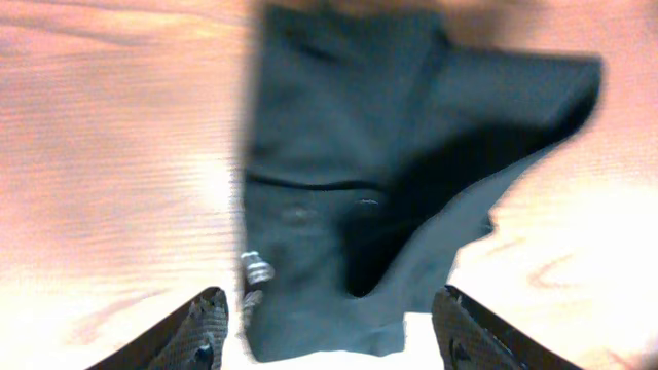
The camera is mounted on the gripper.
What depth does the camera see the spot at 466,344 at, in m?
0.076
What's the spatial distance between the spot at 466,344 and the spot at 50,77, in m?
0.267
Give me the range from the camera to the spot at 447,337. I need it in m.
0.085
